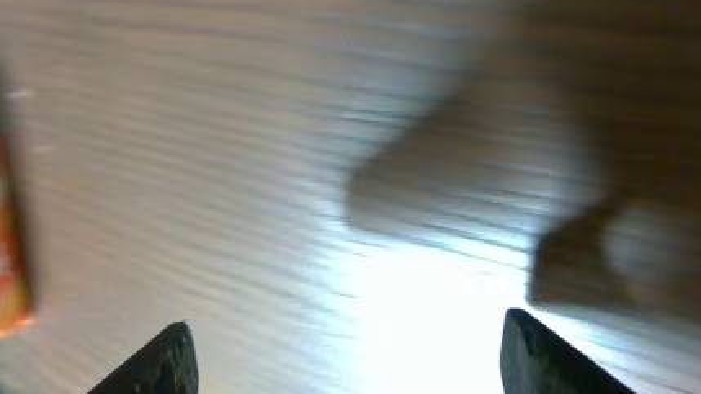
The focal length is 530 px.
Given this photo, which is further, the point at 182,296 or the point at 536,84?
the point at 182,296

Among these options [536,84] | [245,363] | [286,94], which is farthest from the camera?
[245,363]

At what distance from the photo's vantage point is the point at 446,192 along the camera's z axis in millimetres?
107

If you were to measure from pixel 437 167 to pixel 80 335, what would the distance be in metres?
0.15

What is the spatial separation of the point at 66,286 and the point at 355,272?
4.52 inches

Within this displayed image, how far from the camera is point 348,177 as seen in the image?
116 millimetres

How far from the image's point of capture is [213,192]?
0.14m

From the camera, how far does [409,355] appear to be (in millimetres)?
124

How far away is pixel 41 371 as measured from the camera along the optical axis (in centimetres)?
20.7

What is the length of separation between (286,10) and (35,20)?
8.5 cm

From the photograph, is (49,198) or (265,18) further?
(49,198)

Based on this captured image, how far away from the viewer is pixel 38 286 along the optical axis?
0.19 m

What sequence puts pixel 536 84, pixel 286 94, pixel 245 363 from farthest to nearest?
pixel 245 363
pixel 286 94
pixel 536 84

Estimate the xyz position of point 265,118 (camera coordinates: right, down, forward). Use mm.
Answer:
(-20, -18, 121)

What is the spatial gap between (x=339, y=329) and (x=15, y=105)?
0.12 m

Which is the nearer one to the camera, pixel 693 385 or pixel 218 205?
pixel 693 385

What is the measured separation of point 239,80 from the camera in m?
0.12

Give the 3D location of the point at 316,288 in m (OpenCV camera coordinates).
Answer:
(-0.008, 0.022, 0.130)

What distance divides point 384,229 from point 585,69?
5.1 centimetres

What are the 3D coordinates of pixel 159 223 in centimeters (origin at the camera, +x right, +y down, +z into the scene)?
(-5.4, 0.7, 14.8)

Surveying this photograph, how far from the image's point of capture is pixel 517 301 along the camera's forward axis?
108 mm

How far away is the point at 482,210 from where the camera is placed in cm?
10.5

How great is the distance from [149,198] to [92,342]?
2.76 inches
